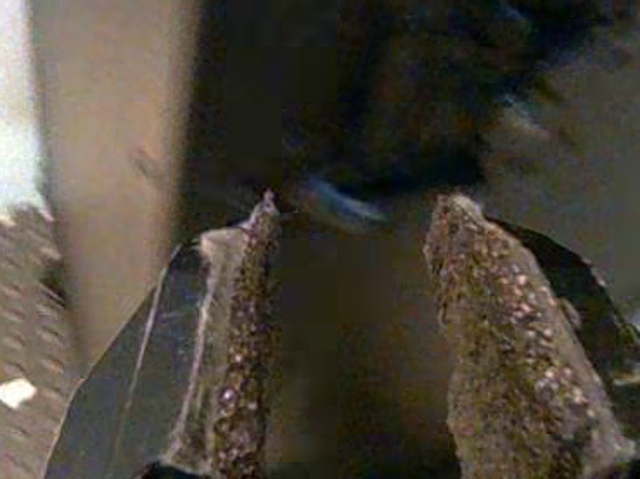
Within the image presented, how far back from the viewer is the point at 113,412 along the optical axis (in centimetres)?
6.8

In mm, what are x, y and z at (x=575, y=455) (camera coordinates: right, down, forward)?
(23, 19, 67)

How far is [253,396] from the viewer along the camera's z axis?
0.251 feet

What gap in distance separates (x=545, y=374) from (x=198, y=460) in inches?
1.36

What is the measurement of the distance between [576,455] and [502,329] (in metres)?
0.016

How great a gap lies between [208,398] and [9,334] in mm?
739

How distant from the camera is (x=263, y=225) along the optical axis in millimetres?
94

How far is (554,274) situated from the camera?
0.080m

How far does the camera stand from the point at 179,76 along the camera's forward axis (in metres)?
0.195

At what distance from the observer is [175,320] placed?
0.243 feet

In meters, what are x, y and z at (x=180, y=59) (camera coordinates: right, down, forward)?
(-0.039, -0.050, 0.190)

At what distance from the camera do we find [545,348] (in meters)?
0.073

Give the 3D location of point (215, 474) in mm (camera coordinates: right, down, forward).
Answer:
(-10, 21, 65)

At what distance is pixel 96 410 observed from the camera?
0.069m

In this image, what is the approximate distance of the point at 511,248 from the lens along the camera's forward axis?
84mm
